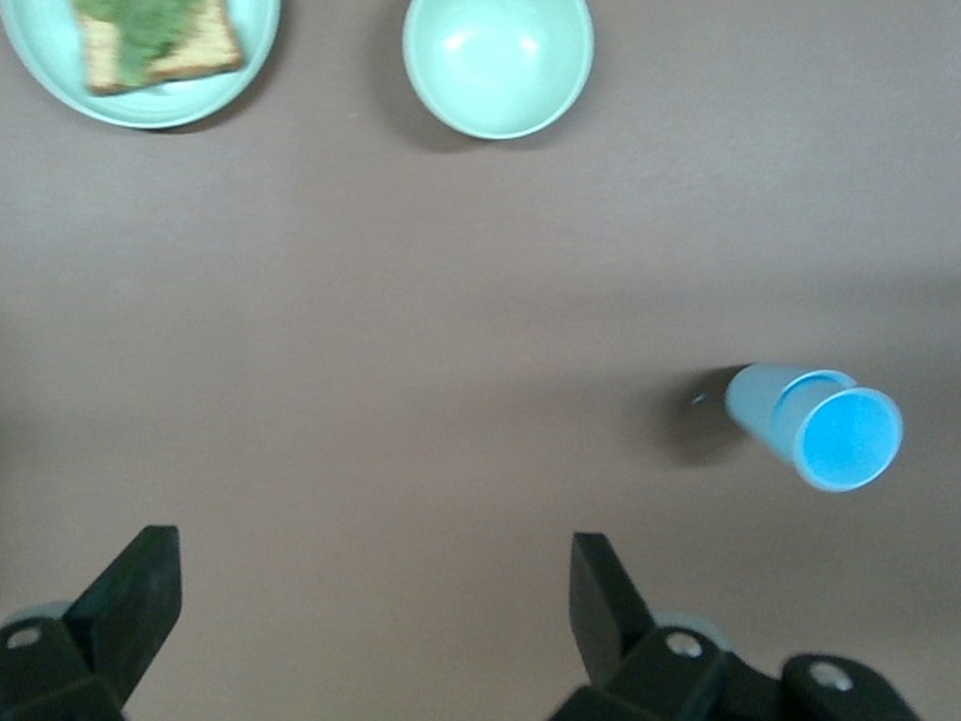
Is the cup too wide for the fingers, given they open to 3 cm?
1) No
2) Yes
2
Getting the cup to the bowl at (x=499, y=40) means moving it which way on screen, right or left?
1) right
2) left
2
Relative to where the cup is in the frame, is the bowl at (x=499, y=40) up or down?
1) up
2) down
1
